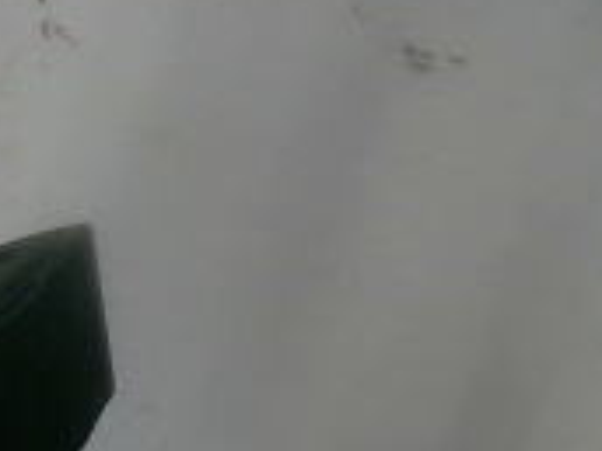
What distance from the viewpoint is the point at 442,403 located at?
0.18m

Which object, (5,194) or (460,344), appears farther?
(5,194)

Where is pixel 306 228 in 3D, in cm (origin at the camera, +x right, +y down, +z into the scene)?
(0.2, 0.1, 19.5)

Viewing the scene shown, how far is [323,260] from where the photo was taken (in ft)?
0.63

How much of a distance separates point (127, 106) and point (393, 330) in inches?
3.58

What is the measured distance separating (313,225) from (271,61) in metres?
0.04

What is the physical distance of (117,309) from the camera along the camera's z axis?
7.95 inches

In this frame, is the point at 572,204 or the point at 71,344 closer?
the point at 71,344

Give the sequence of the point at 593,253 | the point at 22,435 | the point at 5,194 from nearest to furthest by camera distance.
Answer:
1. the point at 22,435
2. the point at 593,253
3. the point at 5,194

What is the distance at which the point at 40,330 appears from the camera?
0.267 feet

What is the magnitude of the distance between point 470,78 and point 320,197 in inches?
1.92

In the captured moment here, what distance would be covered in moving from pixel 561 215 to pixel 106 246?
0.383 feet

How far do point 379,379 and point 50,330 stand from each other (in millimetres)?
118

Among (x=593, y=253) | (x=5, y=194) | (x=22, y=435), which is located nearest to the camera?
(x=22, y=435)

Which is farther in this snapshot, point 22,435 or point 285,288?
point 285,288

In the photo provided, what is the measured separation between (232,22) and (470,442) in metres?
0.12

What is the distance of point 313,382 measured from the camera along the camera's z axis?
19.1 centimetres

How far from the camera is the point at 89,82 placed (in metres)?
0.21

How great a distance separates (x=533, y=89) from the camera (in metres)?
0.19

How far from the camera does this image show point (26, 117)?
21.1 cm

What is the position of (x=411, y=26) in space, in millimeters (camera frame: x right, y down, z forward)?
(29, -51, 194)

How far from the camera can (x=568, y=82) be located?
18.6 cm

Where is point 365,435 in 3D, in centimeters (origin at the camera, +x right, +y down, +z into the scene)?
(1.6, 5.2, 18.8)
